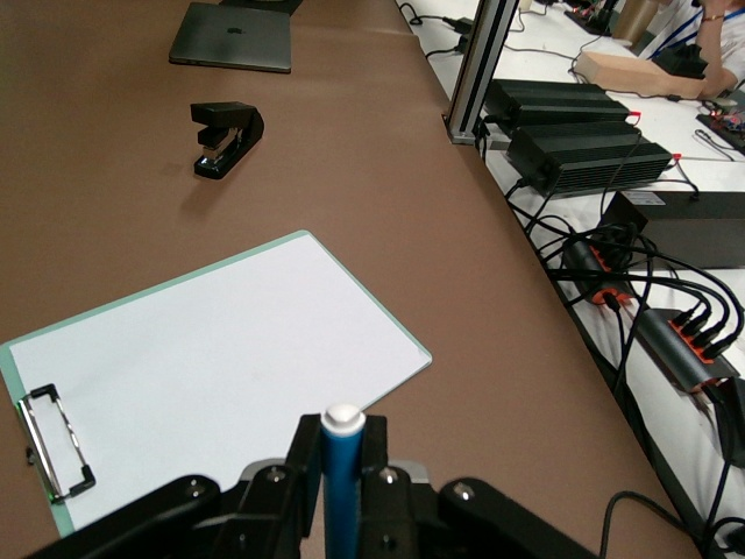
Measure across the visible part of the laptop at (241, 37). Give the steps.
Physical span ≈ 21.2 cm
Edges: (178, 32), (290, 42)
Span in the image = √((290 - 178)² + (42 - 32)²) = 112 px
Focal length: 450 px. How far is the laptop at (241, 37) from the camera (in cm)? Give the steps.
Depth = focal length · physical span / span in the image = 450 · 21.2 / 112 = 85.2 cm
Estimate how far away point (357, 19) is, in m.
1.115
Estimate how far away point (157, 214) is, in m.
0.512
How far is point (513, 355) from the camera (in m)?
0.454
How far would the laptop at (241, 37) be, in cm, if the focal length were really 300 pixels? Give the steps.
Depth = focal length · physical span / span in the image = 300 · 21.2 / 112 = 56.8 cm
